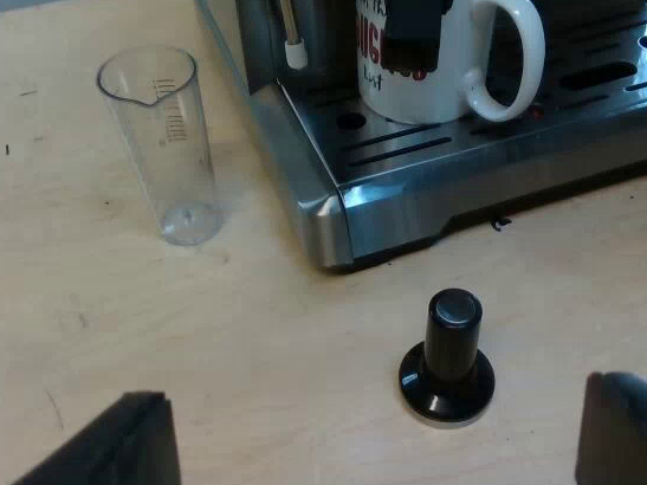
Report the depth value at the white mug at (450, 89).
about 41.9 centimeters
Would the steam wand at (289, 26) be more than 59 centimeters from the camera in this shot?
no
What is the direct line distance between the steam wand at (289, 26) and the white mug at (450, 89)?
about 10.1 centimeters
camera to the spot at pixel (214, 195) distance pls
about 44.6 centimeters
how far is it the black knob at (446, 359) to the spot at pixel (65, 346)
about 21.2 centimeters
Say which is nearer to the lens: the spot at pixel (478, 137) or the black knob at (446, 359).
the black knob at (446, 359)
